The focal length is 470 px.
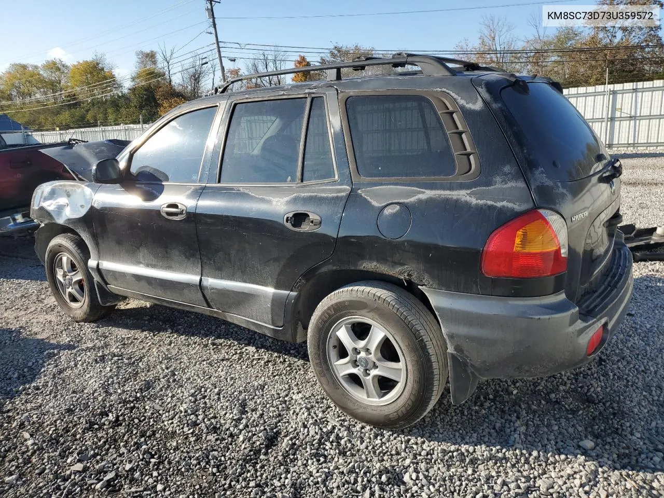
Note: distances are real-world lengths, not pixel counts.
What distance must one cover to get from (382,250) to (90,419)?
2.09 meters

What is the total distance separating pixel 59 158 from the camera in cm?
509

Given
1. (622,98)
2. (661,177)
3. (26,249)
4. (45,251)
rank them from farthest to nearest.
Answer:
(622,98), (661,177), (26,249), (45,251)

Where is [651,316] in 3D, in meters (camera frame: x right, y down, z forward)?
(2.57, 0.54, 3.79)

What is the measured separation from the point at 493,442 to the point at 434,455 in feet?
1.12

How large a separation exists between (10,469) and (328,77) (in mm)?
2854

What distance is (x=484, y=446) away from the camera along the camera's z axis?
2498mm

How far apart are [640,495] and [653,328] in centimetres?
192

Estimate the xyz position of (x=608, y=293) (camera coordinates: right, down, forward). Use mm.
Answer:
(1516, 246, 2592)

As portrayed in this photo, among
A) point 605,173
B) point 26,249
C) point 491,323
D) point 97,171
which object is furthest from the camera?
point 26,249

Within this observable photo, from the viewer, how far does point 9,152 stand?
695cm

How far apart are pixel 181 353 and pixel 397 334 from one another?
203 centimetres

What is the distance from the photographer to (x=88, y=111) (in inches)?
2392

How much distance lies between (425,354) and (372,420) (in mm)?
556

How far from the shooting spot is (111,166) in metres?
3.60

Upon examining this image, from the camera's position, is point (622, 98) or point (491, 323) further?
point (622, 98)

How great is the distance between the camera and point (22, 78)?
73250 mm

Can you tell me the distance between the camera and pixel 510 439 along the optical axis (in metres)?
2.53

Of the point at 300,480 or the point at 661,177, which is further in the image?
the point at 661,177

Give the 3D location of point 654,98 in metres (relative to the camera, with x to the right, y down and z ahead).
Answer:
(11.90, -5.53, 17.41)

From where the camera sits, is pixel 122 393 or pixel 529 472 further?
pixel 122 393

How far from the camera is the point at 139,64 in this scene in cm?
6122

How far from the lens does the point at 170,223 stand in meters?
3.36
